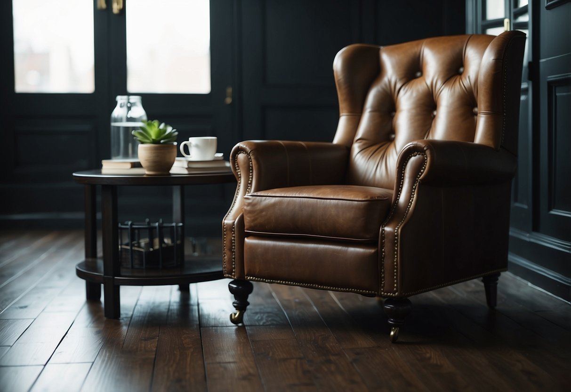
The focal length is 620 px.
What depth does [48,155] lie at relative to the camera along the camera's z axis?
173 inches

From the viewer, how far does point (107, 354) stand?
5.77 ft

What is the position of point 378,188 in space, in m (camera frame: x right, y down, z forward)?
(0.32, -0.02, 2.12)

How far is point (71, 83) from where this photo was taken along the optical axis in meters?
4.36

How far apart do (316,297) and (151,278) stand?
26.0 inches

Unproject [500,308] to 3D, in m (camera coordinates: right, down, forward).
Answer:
(0.77, 0.41, 2.24)

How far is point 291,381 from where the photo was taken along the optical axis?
1.55 meters

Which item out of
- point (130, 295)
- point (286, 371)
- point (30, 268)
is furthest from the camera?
point (30, 268)

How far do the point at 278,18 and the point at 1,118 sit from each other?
2051 millimetres

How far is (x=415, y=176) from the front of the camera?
1.82 meters

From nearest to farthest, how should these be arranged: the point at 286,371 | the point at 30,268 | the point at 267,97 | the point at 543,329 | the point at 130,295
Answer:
the point at 286,371 < the point at 543,329 < the point at 130,295 < the point at 30,268 < the point at 267,97

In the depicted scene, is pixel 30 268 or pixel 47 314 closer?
pixel 47 314

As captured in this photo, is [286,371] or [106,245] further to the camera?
[106,245]

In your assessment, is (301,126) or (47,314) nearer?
(47,314)

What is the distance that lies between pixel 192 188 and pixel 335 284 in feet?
8.63

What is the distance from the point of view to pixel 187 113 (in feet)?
14.4

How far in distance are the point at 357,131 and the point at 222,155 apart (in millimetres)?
560

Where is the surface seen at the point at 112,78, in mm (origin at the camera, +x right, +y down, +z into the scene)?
(-1202, -815, 4324)

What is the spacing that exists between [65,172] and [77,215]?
0.32m

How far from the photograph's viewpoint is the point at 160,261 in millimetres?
2287

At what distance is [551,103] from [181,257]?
161cm

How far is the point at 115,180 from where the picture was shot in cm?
207

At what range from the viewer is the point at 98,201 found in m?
4.36
